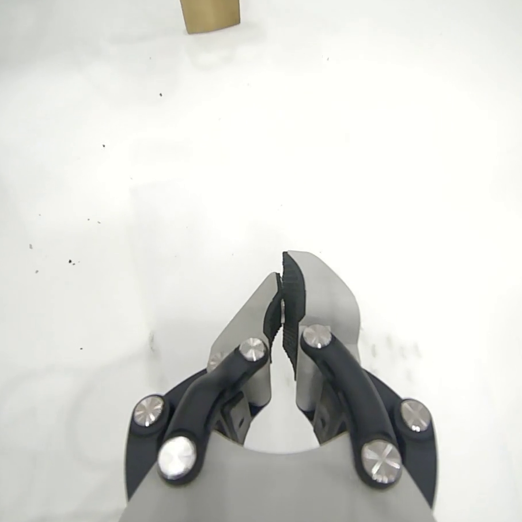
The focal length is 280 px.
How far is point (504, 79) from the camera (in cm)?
22.2
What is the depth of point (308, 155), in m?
0.19
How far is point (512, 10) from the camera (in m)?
0.25
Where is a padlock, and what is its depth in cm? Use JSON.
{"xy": [210, 6], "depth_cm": 19.5}
